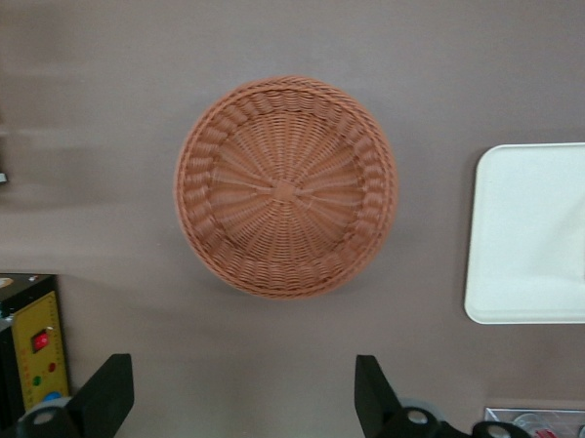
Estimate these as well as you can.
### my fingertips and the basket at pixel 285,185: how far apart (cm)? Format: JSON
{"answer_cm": 39.2}

